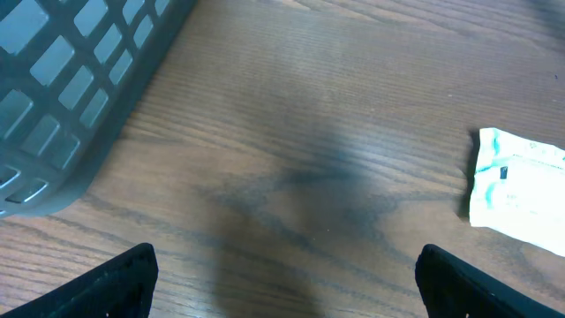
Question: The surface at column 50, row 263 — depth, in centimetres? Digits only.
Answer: 20.2

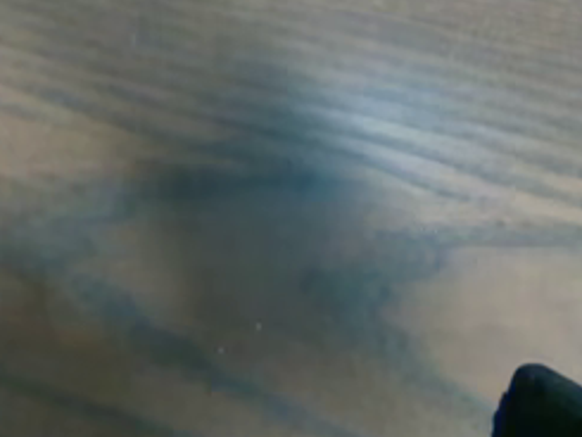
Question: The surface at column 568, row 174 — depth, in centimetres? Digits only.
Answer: 26.0

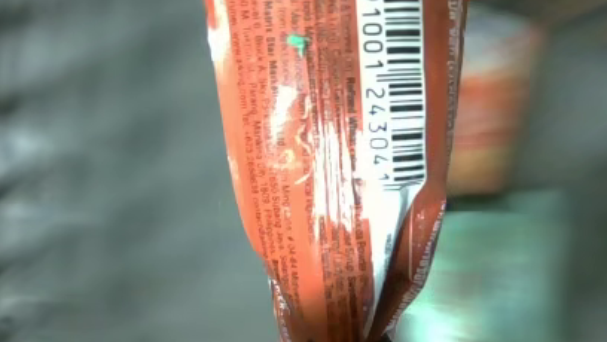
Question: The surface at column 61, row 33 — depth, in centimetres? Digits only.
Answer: 20.9

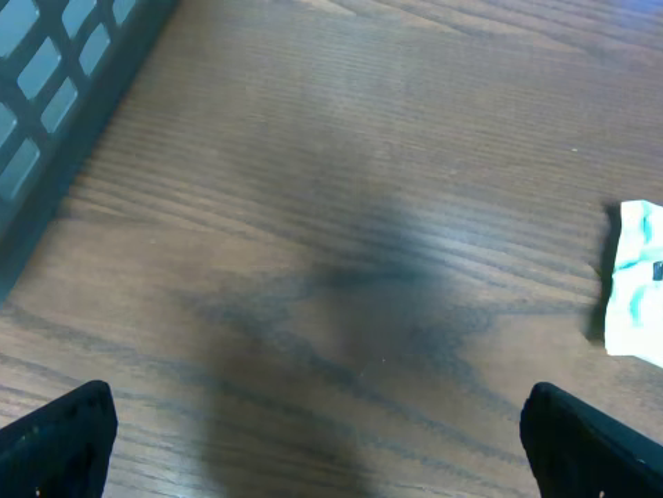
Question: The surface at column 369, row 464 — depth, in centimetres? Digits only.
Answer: 20.1

